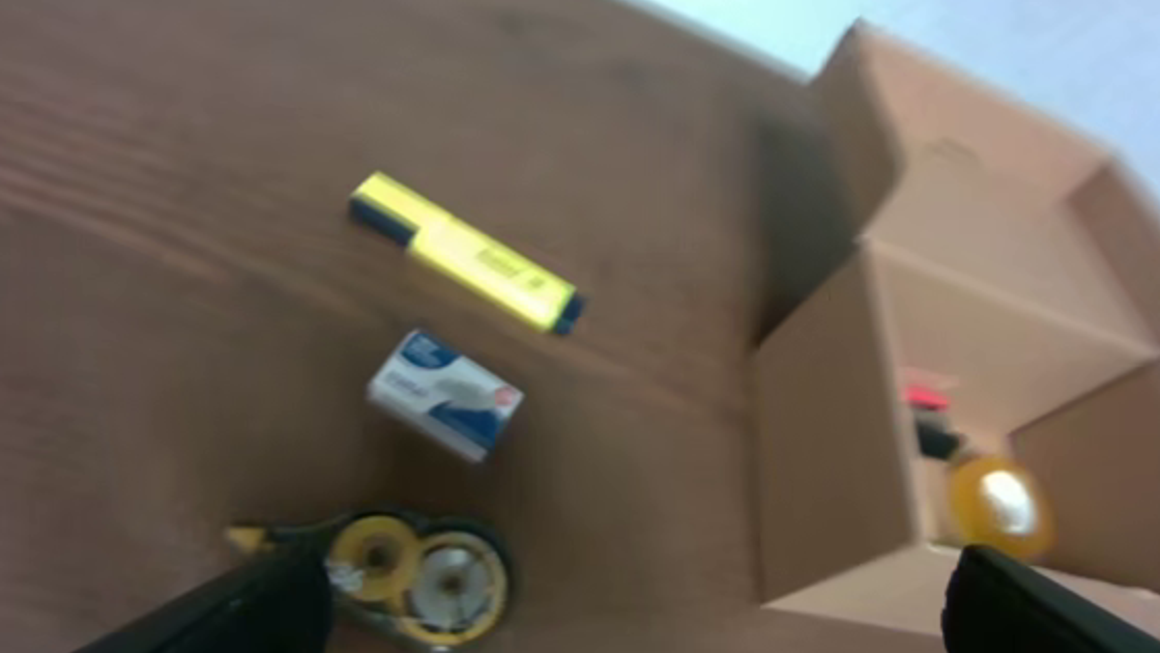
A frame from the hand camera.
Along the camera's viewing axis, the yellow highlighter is 305 mm out.
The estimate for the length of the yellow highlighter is 114 mm.
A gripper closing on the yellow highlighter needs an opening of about 25 mm.
